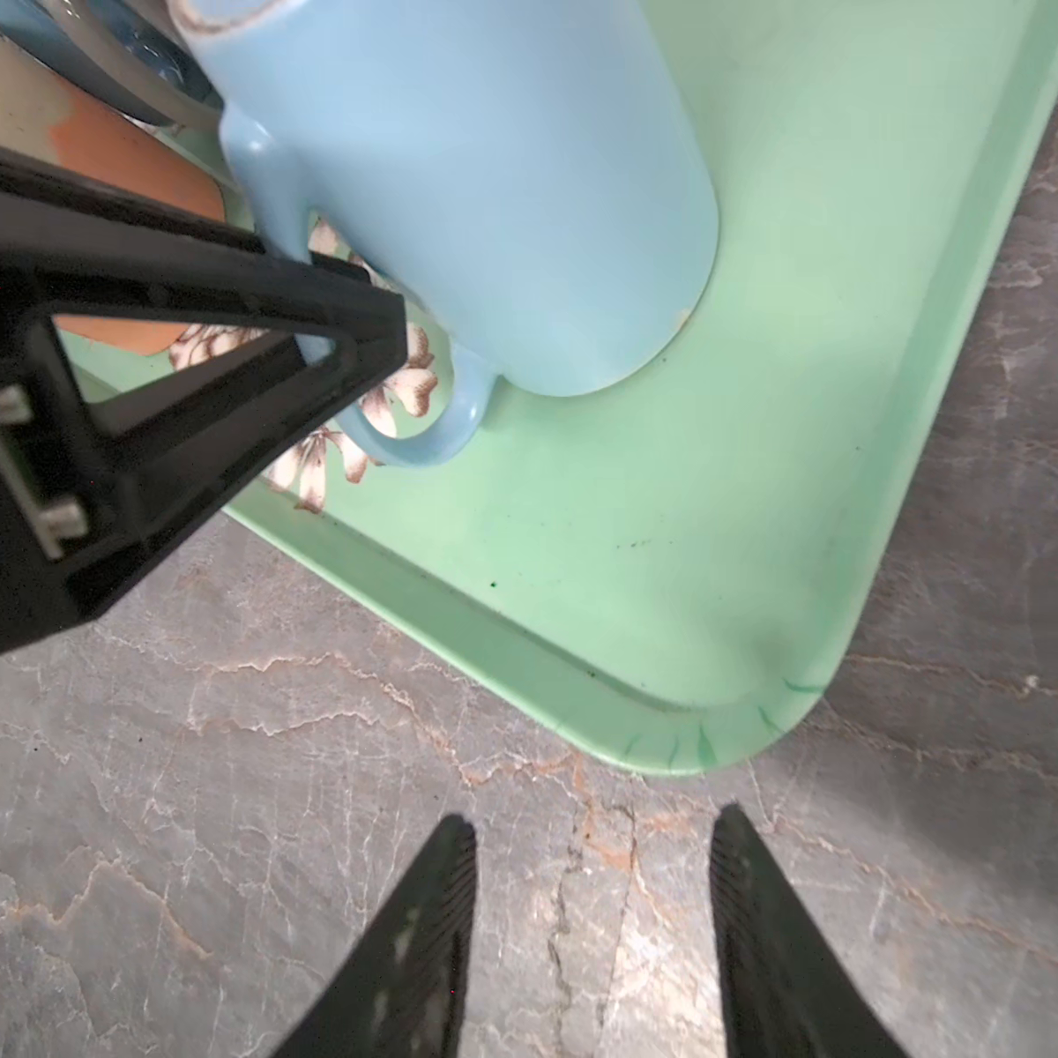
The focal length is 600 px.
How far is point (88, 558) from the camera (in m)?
0.103
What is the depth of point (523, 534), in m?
0.179
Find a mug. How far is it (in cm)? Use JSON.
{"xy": [483, 130], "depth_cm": 10.1}
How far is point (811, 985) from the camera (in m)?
0.061
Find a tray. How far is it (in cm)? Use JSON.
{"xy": [636, 556], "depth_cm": 16.2}
